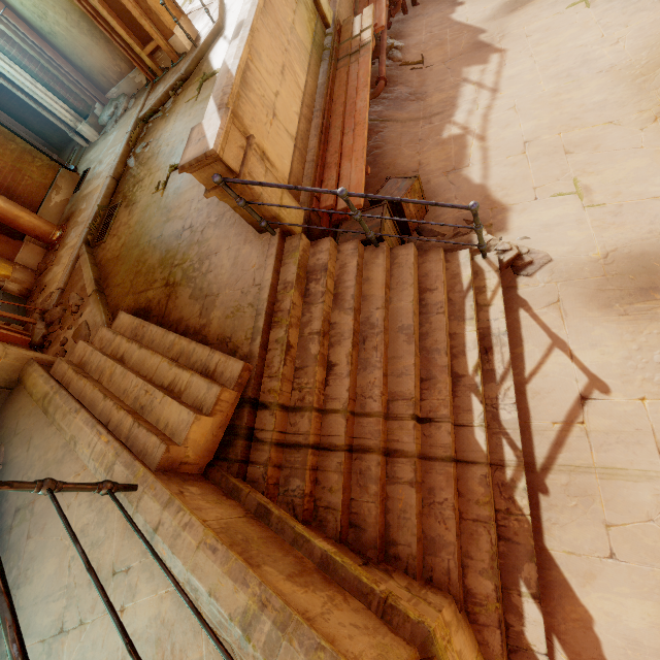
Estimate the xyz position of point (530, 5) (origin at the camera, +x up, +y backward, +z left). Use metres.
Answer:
(7.37, -7.50, -4.56)

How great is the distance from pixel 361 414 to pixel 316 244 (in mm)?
2132

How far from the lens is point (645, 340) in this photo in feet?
10.7

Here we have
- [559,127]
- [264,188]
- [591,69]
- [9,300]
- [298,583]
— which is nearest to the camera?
[298,583]

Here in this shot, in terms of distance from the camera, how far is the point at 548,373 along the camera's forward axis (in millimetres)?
3479

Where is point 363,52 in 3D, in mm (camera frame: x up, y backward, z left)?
(4741, -5629, -572)

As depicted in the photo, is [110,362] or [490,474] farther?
[110,362]

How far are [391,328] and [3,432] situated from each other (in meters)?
5.06

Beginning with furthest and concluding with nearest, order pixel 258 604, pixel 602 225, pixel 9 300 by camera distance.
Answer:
pixel 9 300, pixel 602 225, pixel 258 604

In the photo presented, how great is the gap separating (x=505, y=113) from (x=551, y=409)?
528 centimetres

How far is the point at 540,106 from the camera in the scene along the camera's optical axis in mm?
5543

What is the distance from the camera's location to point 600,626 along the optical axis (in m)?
2.60

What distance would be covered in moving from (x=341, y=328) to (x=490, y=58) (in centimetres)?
755

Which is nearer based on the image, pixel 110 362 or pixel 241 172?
pixel 241 172

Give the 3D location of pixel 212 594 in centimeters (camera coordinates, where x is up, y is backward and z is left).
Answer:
(-154, -192, 68)

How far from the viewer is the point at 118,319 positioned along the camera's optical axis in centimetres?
497

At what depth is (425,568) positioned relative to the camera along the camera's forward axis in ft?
9.64

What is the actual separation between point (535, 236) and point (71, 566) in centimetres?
590

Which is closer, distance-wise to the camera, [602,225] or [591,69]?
[602,225]

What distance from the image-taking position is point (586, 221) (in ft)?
13.5

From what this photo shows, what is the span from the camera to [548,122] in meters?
5.27

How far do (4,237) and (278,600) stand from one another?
9643 mm

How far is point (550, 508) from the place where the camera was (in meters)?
3.04
